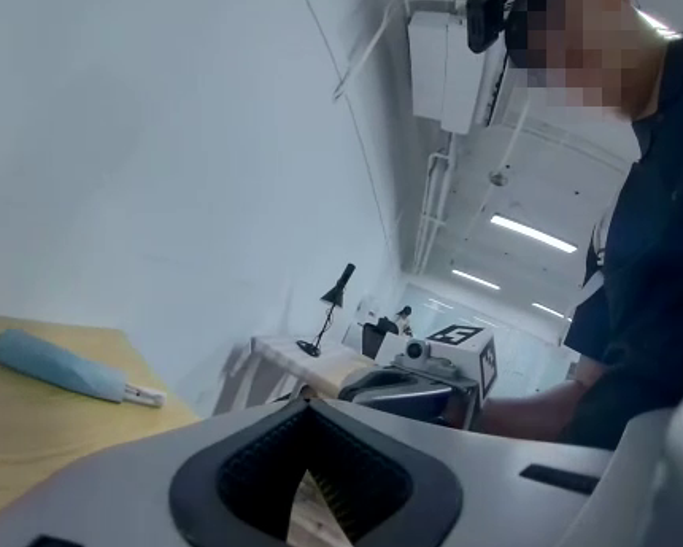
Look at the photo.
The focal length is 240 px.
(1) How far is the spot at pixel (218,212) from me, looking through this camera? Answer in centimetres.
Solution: about 74.4 cm
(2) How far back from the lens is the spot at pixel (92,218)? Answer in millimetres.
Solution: about 384 mm
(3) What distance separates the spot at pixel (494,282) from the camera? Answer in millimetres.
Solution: about 5455 mm
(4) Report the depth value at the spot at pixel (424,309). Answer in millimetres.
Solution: about 5791 mm
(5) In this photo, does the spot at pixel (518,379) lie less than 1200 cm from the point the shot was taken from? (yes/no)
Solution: yes
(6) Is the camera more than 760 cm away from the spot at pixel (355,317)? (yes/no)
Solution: no
